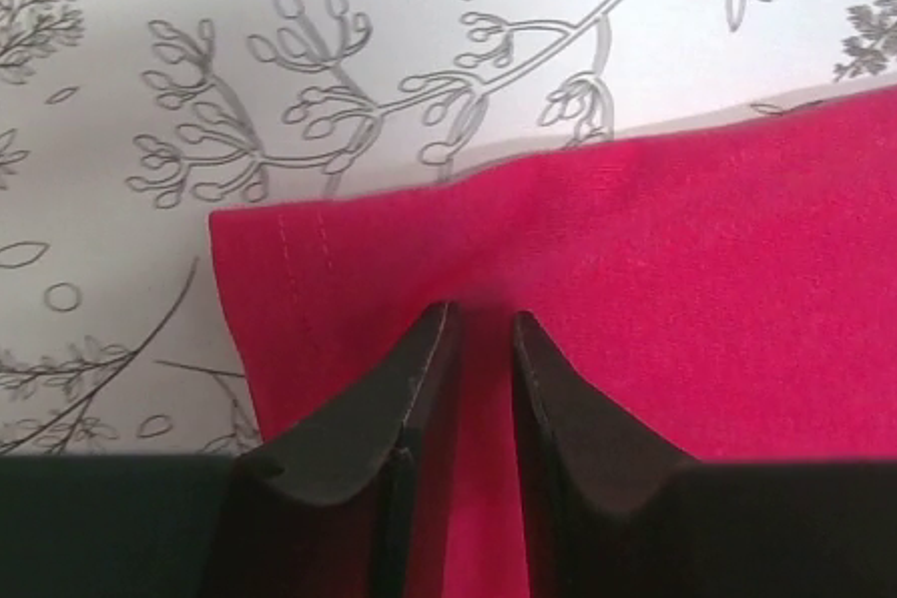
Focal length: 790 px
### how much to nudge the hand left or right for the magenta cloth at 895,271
Right by 8 centimetres

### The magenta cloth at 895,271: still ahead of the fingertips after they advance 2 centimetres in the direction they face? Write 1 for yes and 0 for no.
0

